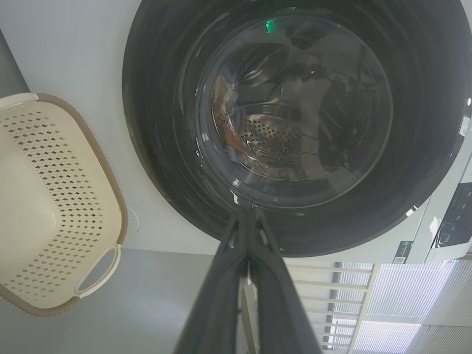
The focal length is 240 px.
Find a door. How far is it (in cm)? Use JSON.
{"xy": [162, 162], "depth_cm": 39.4}
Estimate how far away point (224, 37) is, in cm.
32.6
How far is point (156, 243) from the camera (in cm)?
54.5
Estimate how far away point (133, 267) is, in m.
0.690
